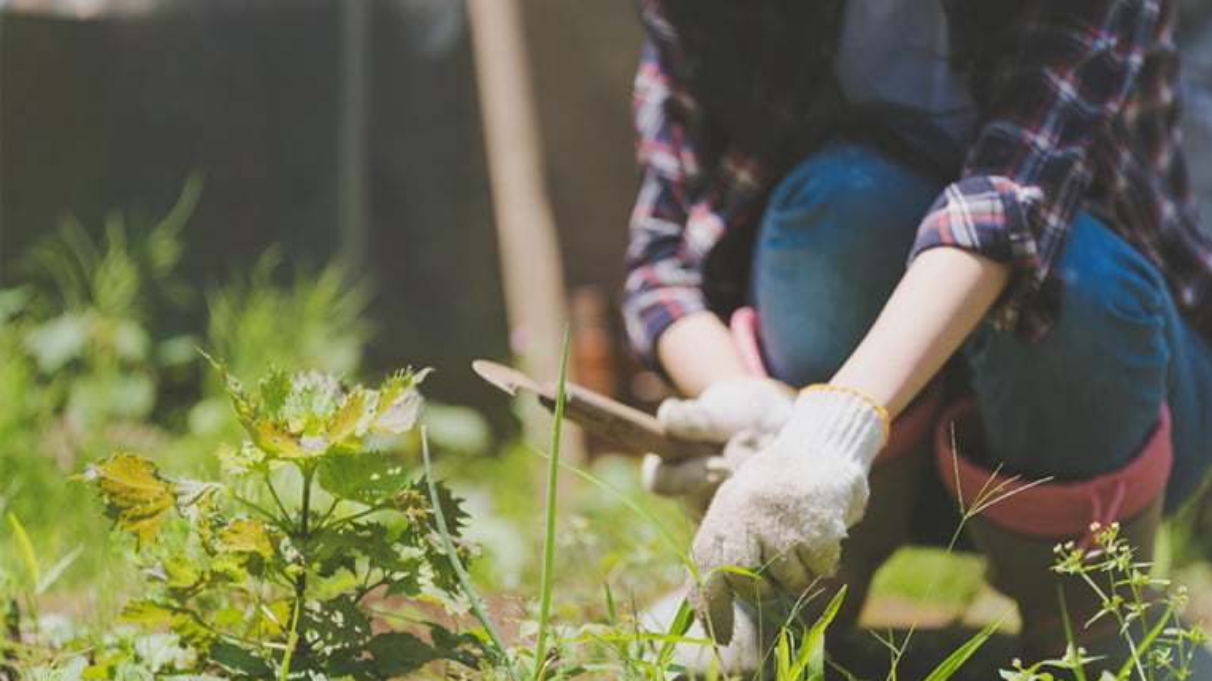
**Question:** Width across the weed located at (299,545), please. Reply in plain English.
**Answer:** The true width of the weed located at (299,545) is 0.26 m.

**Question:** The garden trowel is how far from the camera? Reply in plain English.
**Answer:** The depth of the garden trowel is 1.33 m.

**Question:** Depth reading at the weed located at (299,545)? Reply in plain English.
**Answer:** In camera coordinates, the weed located at (299,545) has a depth of 1.22 m.

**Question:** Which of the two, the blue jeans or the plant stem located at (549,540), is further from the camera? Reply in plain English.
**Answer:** Between the blue jeans and the plant stem located at (549,540), the more distant from the lens is the blue jeans.

